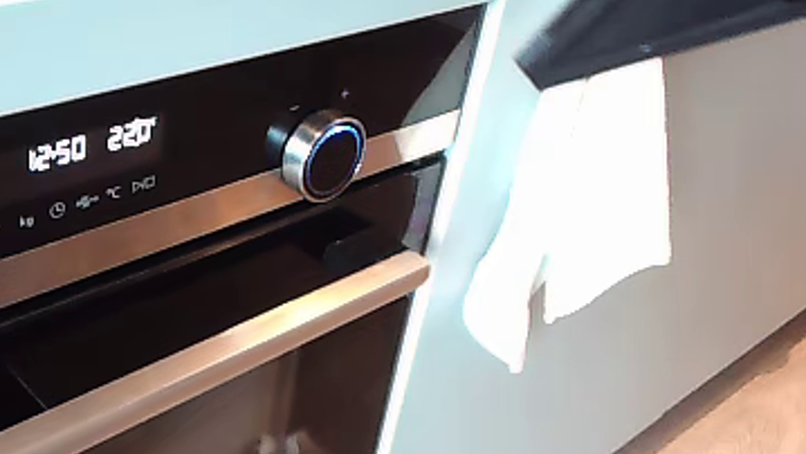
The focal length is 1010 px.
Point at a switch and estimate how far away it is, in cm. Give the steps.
Position in the image: (322, 153)
Edge pixels: (311, 201), (317, 111)
Apparent size = √((317 - 311)² + (201 - 111)²) = 90 px
Real size ≈ 5.0 cm
Distance from the camera = focal length · real size / apparent size = 1010 · 5.0 / 90 = 56.1 cm
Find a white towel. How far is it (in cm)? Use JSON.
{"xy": [569, 210], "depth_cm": 69.0}
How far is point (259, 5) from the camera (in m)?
0.460
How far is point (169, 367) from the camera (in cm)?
51.8
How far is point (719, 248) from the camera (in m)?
1.083
